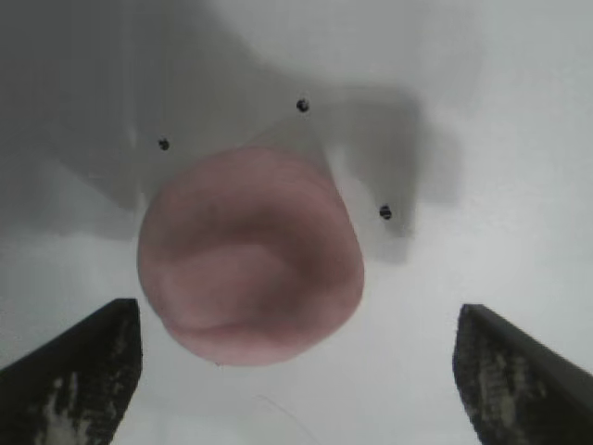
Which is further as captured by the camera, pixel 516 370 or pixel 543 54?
pixel 543 54

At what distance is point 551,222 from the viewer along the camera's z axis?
16.4 centimetres

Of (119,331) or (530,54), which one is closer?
(119,331)

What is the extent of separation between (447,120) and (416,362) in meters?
0.092

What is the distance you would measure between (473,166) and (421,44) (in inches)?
1.71

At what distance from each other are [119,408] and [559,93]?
0.490 feet

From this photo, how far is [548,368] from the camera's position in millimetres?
88

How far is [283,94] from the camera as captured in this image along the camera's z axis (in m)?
0.151

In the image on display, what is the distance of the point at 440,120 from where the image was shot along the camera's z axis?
0.499 ft

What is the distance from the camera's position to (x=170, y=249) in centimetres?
13.6

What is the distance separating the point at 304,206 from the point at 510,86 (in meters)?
0.074

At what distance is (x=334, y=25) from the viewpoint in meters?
0.144

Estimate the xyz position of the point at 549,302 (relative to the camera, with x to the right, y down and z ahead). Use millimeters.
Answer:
(90, 32, 172)

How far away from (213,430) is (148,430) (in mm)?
28

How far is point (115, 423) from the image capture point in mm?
107

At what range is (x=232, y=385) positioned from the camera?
0.631 ft

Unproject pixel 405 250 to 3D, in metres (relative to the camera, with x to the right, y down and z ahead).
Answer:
(0.038, 0.014, 0.171)

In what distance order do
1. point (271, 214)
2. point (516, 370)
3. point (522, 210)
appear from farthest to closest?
point (522, 210), point (271, 214), point (516, 370)

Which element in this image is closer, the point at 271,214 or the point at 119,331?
the point at 119,331

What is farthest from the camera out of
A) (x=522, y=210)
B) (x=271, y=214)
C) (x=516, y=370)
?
(x=522, y=210)

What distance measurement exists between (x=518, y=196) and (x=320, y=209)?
71 mm

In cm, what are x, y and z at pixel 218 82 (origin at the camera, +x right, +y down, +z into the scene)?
(-2.6, -4.1, 15.2)

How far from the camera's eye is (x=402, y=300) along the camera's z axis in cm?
17.7
